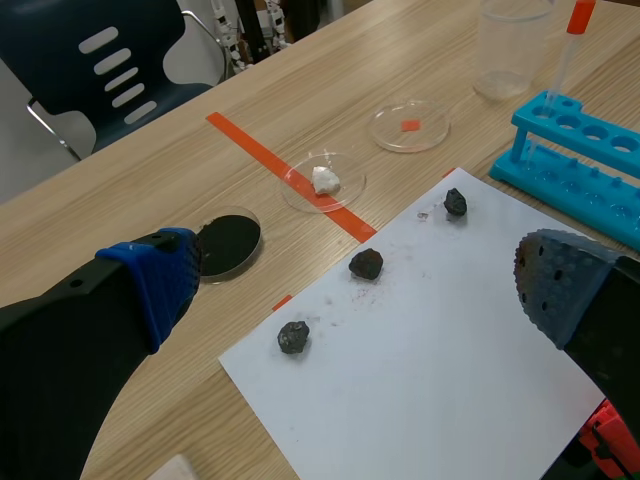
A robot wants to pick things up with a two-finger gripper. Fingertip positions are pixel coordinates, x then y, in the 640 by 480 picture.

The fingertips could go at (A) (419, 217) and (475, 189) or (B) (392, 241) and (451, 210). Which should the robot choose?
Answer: A

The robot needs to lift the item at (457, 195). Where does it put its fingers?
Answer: [[433, 215], [472, 201]]

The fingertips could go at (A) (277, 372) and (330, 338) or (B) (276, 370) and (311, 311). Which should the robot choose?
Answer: B

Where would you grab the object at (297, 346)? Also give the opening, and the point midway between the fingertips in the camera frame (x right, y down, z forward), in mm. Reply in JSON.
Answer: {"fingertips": [[268, 355], [322, 326]], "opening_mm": 48, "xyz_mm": [-22, 74, 311]}

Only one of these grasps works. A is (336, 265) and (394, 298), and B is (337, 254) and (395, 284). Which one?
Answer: B

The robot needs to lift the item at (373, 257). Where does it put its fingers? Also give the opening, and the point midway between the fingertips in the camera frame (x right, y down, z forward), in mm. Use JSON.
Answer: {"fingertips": [[351, 253], [385, 282]], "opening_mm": 43, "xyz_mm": [38, 18, 343]}

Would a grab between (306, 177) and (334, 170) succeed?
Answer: Yes

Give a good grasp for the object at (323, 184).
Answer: [[303, 189], [345, 174]]

